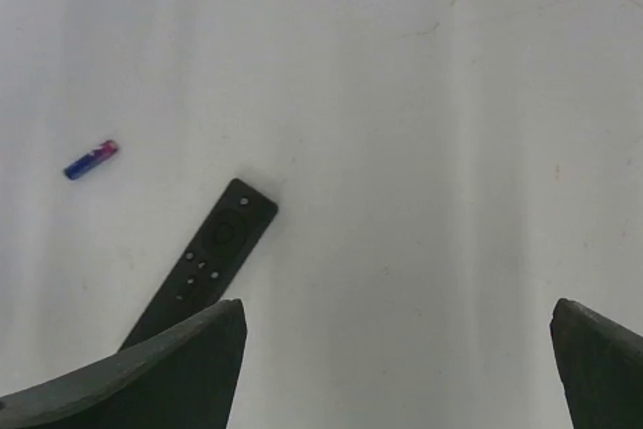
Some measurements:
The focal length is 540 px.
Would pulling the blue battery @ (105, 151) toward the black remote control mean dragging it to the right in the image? yes
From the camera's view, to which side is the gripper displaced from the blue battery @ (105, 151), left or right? right
